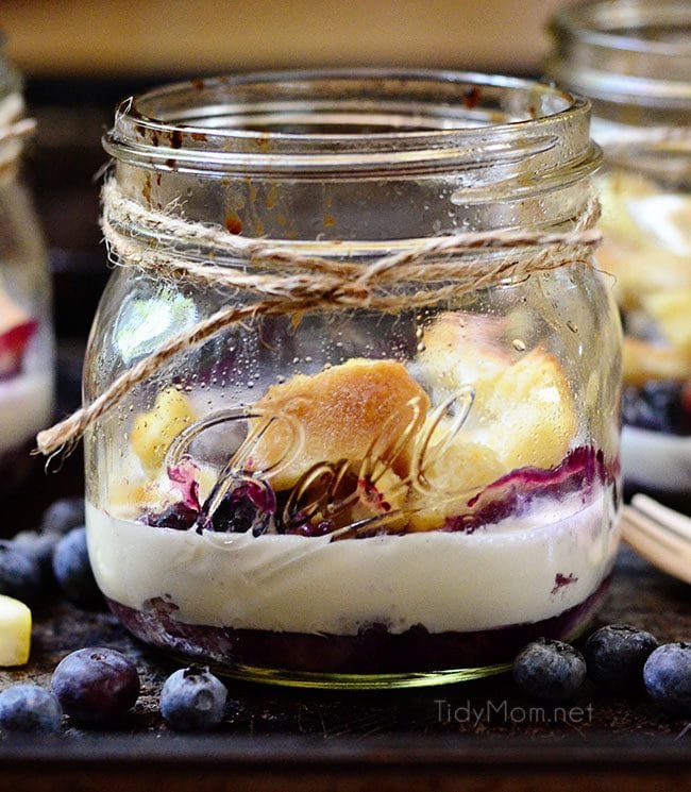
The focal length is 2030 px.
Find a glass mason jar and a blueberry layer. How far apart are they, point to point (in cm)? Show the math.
Glass mason jar: at (356, 402), depth ~ 34.3 cm
Blueberry layer: at (347, 650), depth ~ 35.0 cm
Gap in the image plane ~ 4.3 cm
Depth gap = 35.0 - 34.3 = 0.7 cm
Distance = sqrt(gap in the image plane**2 + depth gap**2) = sqrt(4.3**2 + 0.7**2) = 4.4 cm
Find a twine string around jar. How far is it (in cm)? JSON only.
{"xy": [304, 276], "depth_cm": 34.1}
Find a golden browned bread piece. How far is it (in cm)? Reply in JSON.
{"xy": [337, 420], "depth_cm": 34.4}
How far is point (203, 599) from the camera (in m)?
0.35
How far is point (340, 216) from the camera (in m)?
0.37
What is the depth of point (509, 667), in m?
0.36
